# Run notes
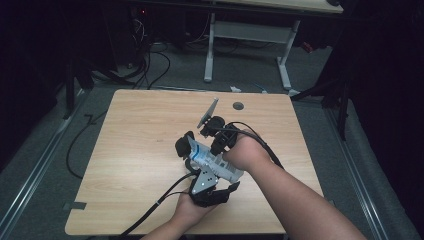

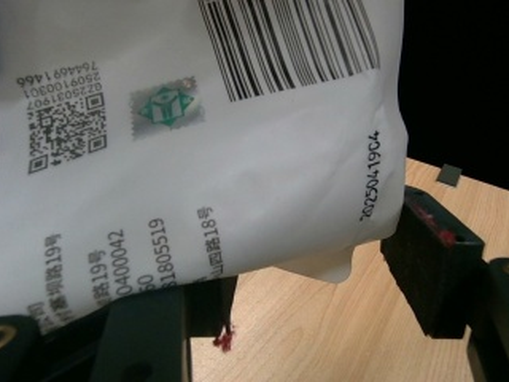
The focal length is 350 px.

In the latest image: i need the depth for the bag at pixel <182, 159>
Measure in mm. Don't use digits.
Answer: fifty-eight millimetres
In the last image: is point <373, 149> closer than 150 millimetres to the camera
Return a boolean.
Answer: true
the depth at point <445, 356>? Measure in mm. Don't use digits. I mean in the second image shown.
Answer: one hundred ninety-three millimetres
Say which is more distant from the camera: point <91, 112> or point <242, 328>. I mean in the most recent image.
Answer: point <242, 328>
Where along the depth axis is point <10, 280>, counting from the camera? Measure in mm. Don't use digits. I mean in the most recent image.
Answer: fifty-two millimetres
